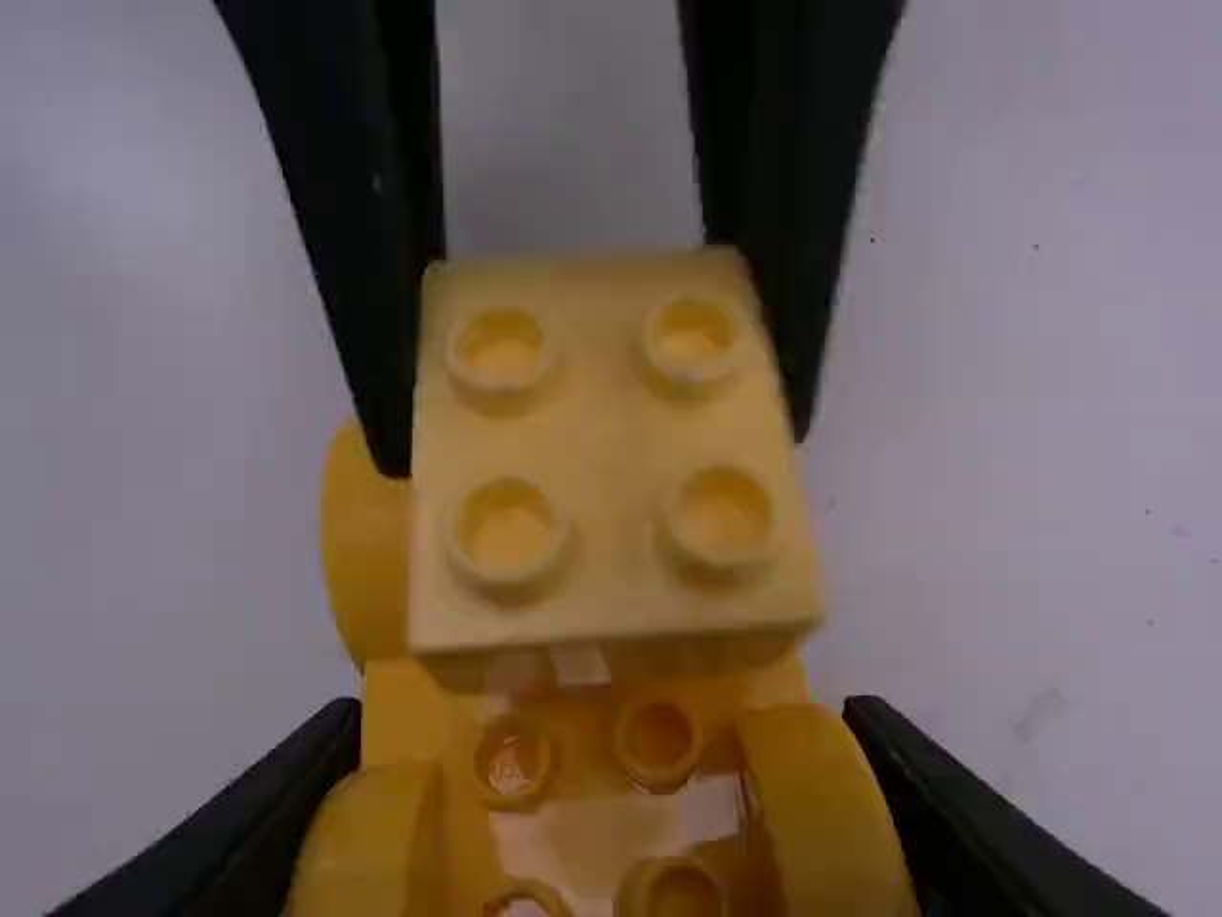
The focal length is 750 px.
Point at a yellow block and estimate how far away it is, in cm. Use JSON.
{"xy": [613, 524], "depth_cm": 5.9}
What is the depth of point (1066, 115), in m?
0.169
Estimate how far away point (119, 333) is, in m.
0.141
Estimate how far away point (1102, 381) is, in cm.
13.1
